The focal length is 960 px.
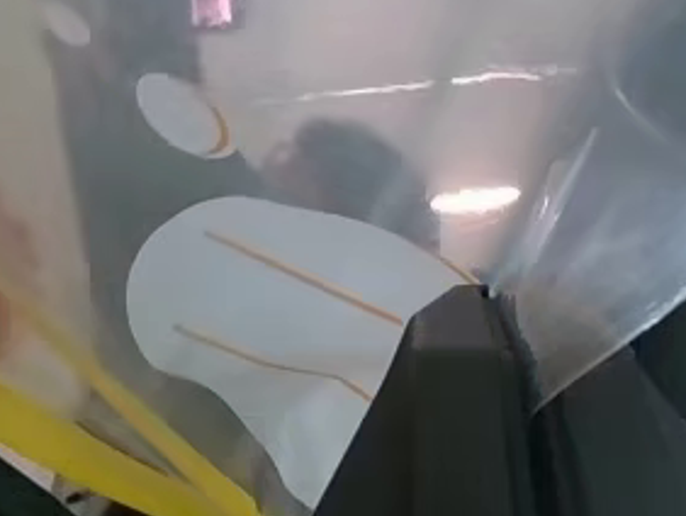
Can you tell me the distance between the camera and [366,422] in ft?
0.260

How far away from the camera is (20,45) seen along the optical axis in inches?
7.95

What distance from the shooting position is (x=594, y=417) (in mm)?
70

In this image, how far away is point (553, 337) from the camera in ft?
0.268

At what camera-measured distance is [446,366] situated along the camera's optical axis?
0.077 m

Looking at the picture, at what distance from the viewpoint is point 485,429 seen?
71mm

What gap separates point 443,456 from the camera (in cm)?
7.0

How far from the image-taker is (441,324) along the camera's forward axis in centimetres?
8.5

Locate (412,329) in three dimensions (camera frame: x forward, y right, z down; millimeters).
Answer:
(87, 6, 6)

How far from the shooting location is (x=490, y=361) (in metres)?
0.076
